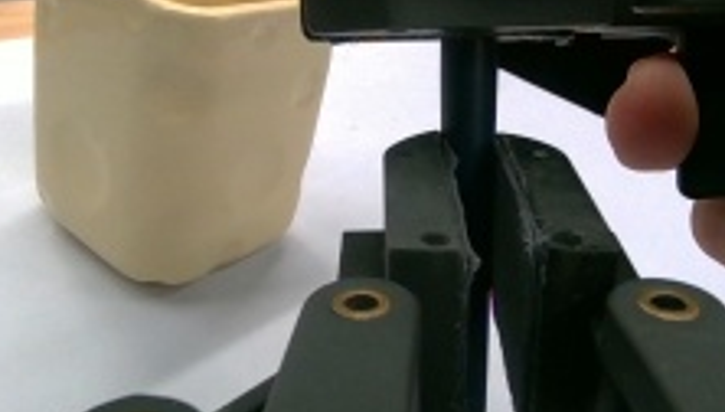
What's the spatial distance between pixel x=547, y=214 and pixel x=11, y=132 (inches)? Around 12.4 in.
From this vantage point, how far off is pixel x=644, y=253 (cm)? The depth is 36.7 cm.
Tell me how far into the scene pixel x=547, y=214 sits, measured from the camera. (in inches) 3.3 in.
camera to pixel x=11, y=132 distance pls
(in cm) Estimated at 33.5 cm.
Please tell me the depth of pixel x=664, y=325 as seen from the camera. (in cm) It's about 6.7 cm away.
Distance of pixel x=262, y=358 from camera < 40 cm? Yes.
